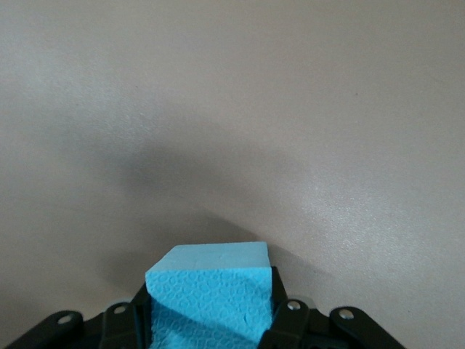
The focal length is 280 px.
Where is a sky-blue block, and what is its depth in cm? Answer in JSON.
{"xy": [208, 290], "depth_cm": 12.0}
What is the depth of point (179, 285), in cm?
12.1
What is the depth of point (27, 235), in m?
0.21
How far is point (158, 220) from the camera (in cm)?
20.0
